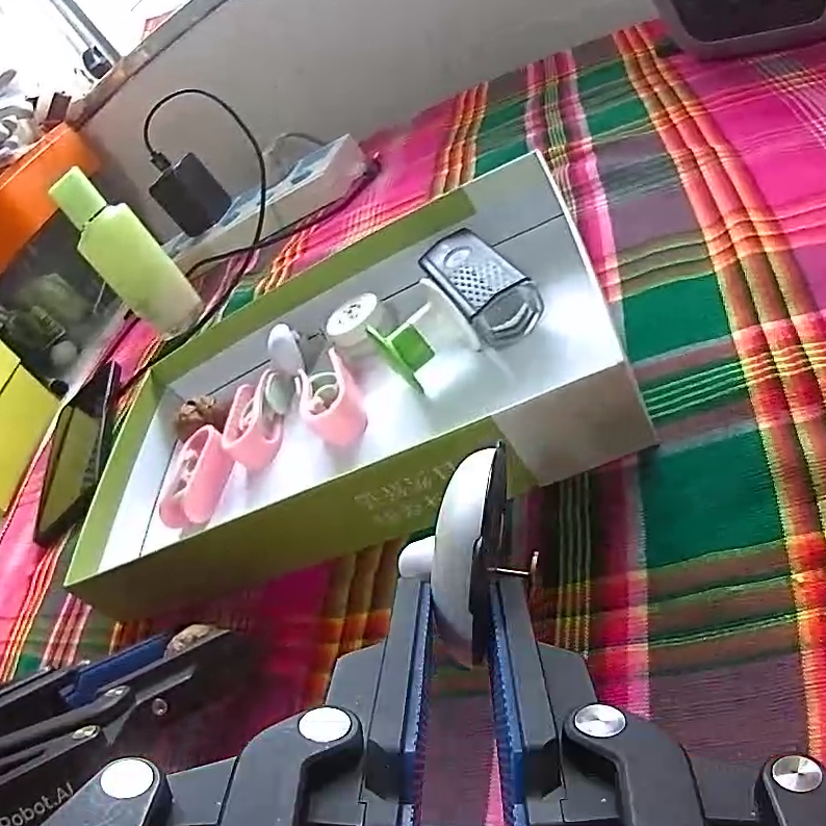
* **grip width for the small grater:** 2.6 centimetres
